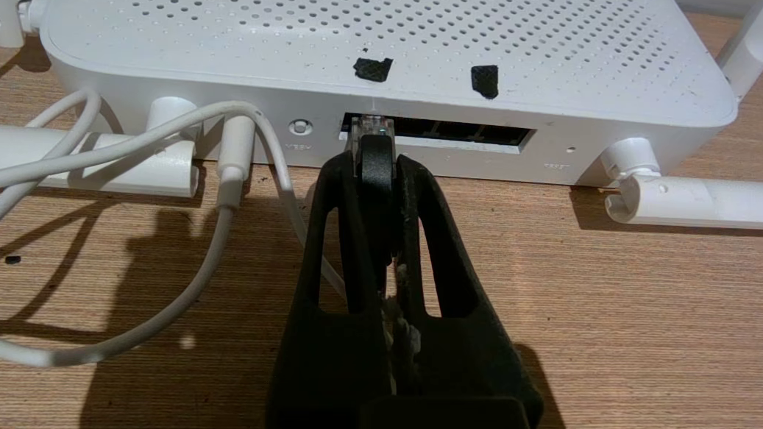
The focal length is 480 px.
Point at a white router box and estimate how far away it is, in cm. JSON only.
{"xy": [210, 10], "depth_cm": 13.1}
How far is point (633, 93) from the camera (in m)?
0.139
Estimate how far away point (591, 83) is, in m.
0.138
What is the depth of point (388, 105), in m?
0.128
